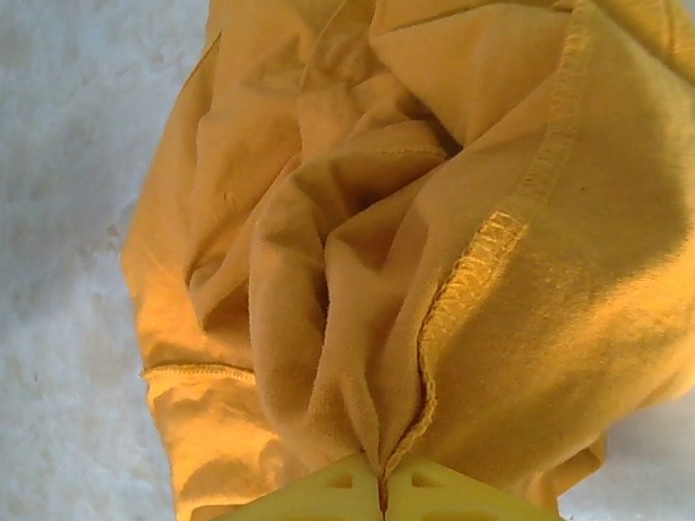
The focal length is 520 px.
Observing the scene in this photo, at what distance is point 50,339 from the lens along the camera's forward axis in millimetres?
393

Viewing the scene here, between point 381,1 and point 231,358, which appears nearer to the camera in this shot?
point 381,1

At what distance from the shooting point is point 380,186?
0.185 metres

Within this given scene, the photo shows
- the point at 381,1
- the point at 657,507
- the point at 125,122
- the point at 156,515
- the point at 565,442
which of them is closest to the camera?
the point at 565,442

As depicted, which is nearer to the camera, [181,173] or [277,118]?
[277,118]

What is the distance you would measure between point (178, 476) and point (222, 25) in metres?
0.245

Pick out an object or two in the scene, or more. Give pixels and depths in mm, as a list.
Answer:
- t-shirt (507,214): 104 mm

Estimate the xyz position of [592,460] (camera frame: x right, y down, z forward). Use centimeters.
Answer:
(8.8, 7.2, 17.8)

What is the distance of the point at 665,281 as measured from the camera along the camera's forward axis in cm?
10.9

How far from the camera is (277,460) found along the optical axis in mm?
261

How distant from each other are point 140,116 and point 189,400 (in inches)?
7.30

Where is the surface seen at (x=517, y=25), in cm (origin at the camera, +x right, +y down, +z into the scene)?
(4.9, -6.8, 15.1)

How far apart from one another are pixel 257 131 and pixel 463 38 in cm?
10.1

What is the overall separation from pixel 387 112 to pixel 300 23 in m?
0.083

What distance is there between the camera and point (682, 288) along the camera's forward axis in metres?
0.112

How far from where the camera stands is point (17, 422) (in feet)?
1.362

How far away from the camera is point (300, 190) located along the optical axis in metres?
0.182

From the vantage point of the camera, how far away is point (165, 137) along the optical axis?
11.73 inches
